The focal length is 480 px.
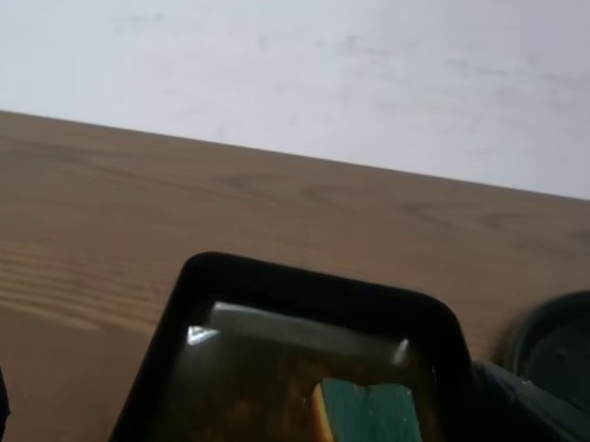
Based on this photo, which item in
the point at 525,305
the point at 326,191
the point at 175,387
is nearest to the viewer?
the point at 175,387

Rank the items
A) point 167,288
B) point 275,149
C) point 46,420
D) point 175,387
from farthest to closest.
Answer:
point 275,149 > point 167,288 > point 175,387 > point 46,420

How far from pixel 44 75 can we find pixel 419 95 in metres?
0.450

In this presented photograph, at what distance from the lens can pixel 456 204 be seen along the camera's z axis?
1.882 feet

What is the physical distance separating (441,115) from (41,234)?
0.460 metres

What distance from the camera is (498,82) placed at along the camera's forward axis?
1.870 ft

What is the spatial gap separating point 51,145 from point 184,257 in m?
0.257

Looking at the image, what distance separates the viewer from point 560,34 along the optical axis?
54.6 centimetres

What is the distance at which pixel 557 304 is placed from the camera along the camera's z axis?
1.328 ft

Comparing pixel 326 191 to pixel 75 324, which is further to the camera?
pixel 326 191

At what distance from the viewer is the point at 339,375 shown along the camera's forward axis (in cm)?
31.5

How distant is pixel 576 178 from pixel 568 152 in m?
0.041

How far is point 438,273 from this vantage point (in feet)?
1.457

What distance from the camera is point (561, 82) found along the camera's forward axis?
0.575m

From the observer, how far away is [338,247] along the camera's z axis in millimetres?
450

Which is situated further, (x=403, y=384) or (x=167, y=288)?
(x=167, y=288)

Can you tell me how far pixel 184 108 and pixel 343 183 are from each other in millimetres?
212

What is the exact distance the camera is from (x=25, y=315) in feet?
0.997

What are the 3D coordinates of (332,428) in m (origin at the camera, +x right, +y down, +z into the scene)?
(0.018, 0.107, 0.250)

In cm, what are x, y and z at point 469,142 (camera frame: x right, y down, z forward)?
(20.9, -9.6, 60.8)

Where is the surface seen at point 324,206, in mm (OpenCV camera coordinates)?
(30, -16, 512)

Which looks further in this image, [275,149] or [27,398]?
[275,149]

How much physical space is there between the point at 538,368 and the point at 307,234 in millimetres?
209
